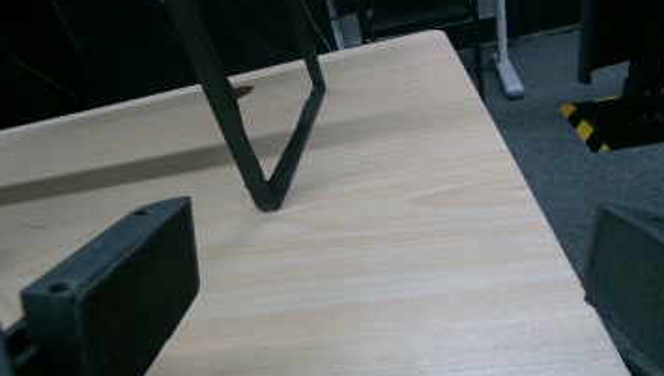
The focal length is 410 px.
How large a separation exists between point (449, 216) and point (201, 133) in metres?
0.274

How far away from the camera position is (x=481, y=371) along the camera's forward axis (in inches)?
5.16

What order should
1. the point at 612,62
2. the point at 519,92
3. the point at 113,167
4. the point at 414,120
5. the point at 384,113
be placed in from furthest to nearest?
1. the point at 519,92
2. the point at 612,62
3. the point at 113,167
4. the point at 384,113
5. the point at 414,120

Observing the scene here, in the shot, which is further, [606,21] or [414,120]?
[606,21]

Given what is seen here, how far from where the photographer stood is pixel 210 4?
212.3 centimetres

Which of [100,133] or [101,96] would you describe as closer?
[100,133]

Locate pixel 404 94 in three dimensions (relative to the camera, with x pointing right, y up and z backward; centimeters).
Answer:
(6.2, 7.9, -34.2)

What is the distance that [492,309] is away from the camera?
0.149 meters

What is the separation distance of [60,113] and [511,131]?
1.687m

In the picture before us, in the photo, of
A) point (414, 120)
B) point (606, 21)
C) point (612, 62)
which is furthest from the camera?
point (612, 62)

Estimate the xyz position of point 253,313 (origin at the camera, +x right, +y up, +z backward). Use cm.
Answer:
(-3.4, -5.5, -18.1)

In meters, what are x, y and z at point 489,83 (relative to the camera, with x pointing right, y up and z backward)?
(0.709, 0.471, -1.790)

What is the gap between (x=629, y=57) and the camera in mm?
1126

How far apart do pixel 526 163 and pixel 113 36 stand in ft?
5.259

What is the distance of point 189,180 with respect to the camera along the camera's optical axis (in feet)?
1.021

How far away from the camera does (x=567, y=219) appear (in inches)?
39.27

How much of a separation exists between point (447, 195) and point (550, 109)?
148.5 centimetres

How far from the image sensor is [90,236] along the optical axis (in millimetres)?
280

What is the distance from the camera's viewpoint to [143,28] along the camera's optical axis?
1.607 m

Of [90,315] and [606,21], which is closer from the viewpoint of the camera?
[90,315]

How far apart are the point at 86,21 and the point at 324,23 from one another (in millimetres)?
1049

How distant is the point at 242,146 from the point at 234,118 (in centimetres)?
1.6

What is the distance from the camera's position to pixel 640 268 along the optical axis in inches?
2.98
